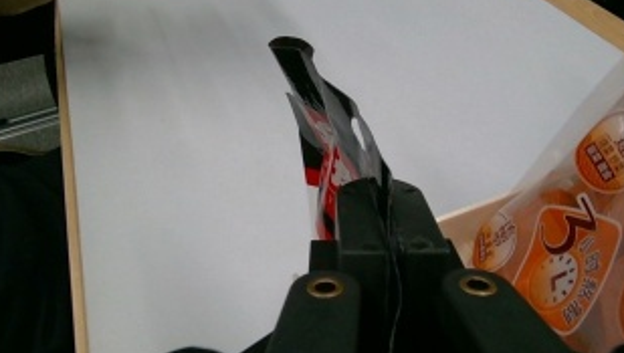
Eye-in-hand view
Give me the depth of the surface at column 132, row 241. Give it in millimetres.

I'd estimate 318 millimetres.

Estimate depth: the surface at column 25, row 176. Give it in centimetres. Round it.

Maybe 44 centimetres.

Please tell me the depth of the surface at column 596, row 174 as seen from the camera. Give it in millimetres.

About 173 millimetres.

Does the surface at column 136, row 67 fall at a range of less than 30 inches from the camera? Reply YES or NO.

YES.

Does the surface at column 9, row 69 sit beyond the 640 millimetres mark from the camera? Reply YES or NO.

YES.

